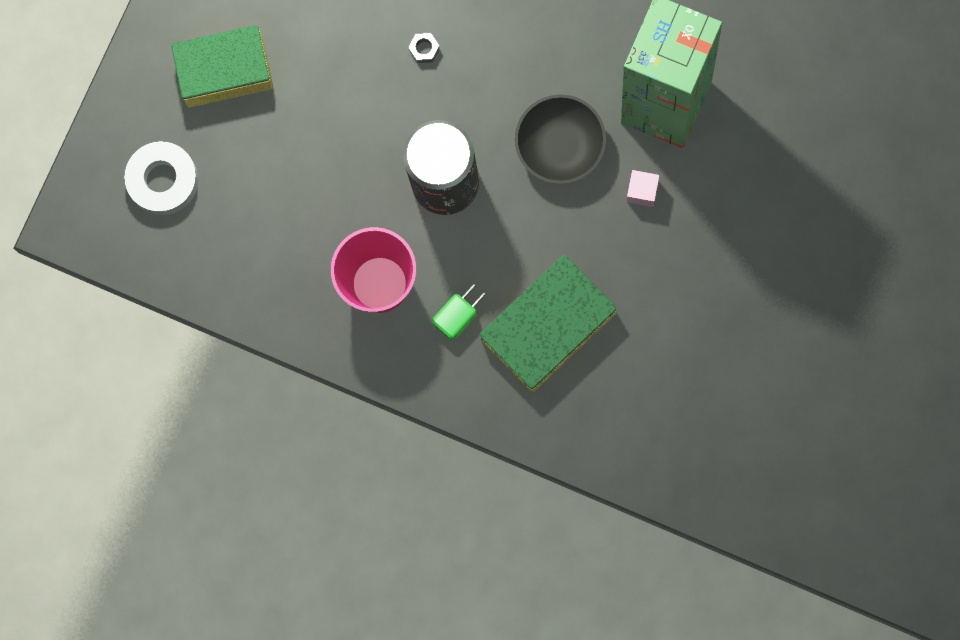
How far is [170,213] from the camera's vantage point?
8.340 feet

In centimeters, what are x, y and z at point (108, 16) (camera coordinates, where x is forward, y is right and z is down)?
(340.3, -48.5, -39.6)

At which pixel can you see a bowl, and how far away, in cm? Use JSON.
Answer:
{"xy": [560, 139], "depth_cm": 253.6}

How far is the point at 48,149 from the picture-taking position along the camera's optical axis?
337.7cm

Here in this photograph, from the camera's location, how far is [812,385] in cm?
249.0

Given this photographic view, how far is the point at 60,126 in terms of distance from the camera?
3.38m

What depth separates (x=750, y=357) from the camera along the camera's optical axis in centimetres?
249.7

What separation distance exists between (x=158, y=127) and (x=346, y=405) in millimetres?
815

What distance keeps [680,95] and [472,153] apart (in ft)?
0.68

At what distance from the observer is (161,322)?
3.33 metres

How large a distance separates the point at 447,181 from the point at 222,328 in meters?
0.28

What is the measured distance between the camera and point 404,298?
2.47 m

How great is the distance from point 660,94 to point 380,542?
1064 millimetres

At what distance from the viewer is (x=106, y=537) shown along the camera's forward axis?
3.29 metres

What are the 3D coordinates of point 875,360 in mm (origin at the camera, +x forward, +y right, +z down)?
(2491, 378, 39)
